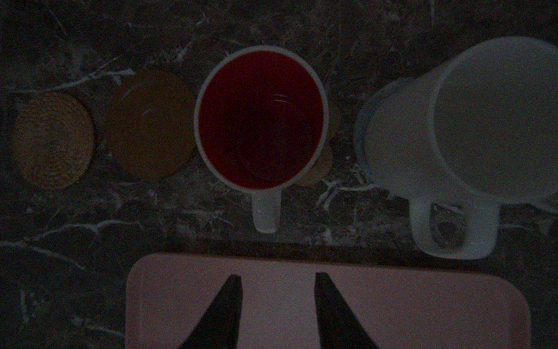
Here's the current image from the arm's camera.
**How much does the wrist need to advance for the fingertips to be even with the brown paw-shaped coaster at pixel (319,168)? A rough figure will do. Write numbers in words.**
eleven centimetres

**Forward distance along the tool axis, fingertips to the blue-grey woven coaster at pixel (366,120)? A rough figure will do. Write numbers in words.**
thirteen centimetres

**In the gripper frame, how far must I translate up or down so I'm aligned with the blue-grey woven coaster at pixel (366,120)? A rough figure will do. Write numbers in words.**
up four centimetres

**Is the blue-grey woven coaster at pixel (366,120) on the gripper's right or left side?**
right

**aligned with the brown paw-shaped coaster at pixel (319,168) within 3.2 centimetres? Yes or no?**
no

